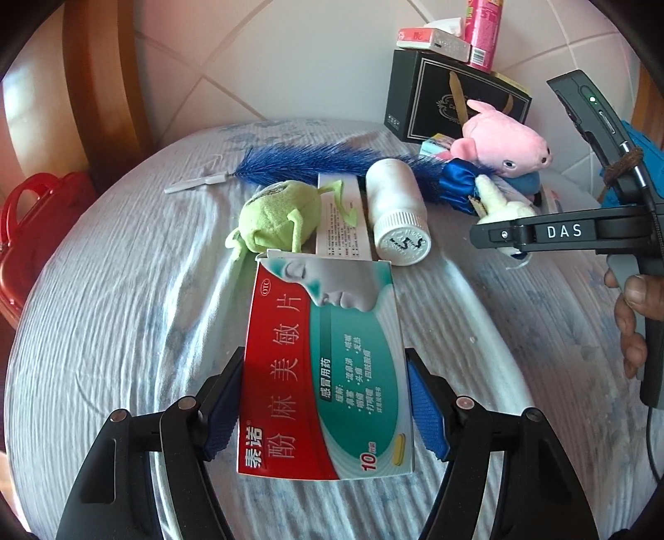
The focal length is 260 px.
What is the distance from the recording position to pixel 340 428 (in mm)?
87

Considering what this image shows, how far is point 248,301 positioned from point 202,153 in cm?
32.2

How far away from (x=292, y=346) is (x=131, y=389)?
135 mm

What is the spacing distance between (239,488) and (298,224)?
16.9 cm

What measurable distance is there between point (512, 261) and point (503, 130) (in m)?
0.15

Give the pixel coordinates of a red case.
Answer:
(28, 232)

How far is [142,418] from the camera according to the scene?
0.07 meters

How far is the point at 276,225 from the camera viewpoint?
0.17 m

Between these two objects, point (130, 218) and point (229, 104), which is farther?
point (229, 104)

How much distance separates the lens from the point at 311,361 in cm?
10.2

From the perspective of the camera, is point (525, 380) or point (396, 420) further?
point (525, 380)

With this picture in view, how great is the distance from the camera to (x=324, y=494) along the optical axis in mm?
106

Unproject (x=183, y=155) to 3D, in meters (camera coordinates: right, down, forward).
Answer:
(-0.247, -0.219, 0.348)

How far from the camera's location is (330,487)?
0.11 m

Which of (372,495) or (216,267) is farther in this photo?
(216,267)

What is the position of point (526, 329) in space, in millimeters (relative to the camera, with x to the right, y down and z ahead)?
(176, 41, 175)

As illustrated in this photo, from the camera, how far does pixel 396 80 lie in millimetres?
358

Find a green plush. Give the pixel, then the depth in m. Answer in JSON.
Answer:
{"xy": [277, 215], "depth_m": 0.167}

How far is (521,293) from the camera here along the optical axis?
0.656ft
